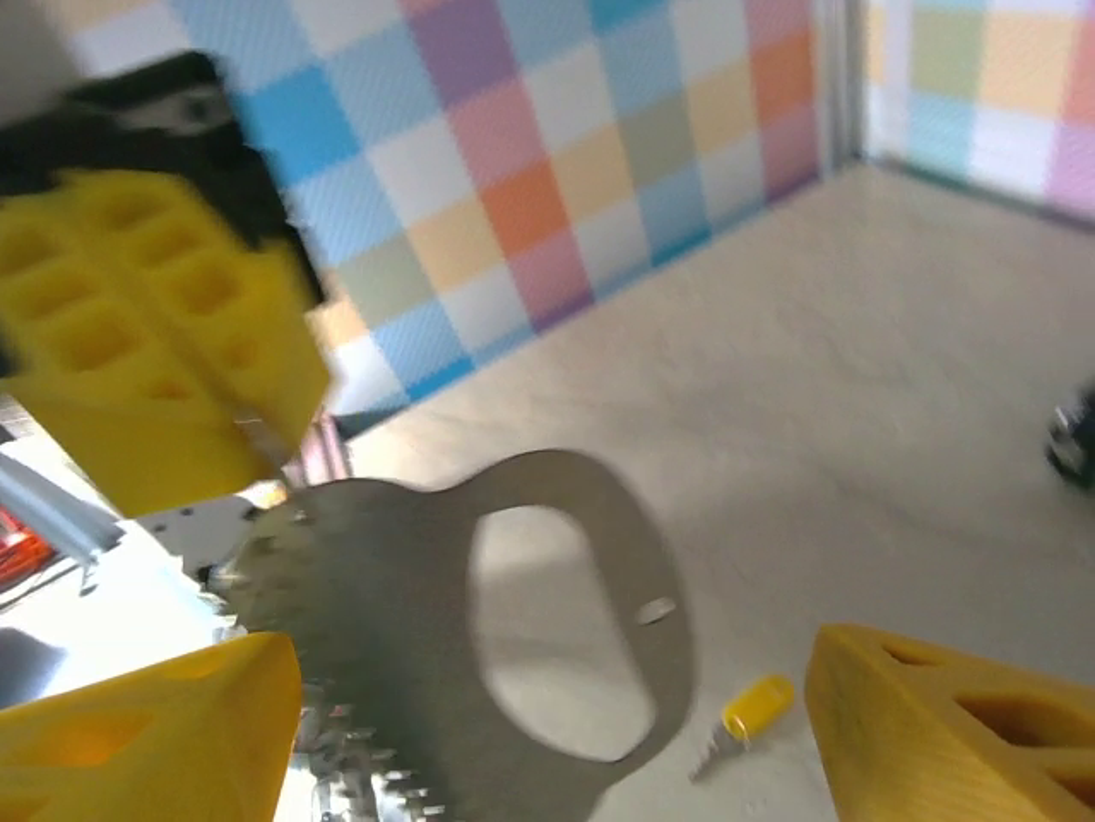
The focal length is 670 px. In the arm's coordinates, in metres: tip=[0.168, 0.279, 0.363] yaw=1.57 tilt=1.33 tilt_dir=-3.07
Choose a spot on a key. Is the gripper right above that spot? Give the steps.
Key: at (753, 706)
Spot straight below the gripper: below the image
Gap right in the image ≈ 0.033 m
Gap up in the image ≈ 0.147 m
Image right, in the arm's axes = (cos(yaw), sin(yaw)) = (cos(1.57), sin(1.57)) = (0.001, 1.000)
Image up, in the arm's axes = (-sin(yaw), cos(yaw)) = (-1.000, 0.001)
Move = gap right × image right + gap up × image up = 0.033 × (0.001, 1.000) + 0.147 × (-1.000, 0.001) = (-0.147, 0.033) m
Target = tip + move = (0.168, 0.279) + (-0.147, 0.033) = (0.021, 0.312) m
Length of the move = √((-0.147)² + 0.033²) = 0.151 m
Lined up (within 0.02 m)? 0.151 ≥ 0.02, so no
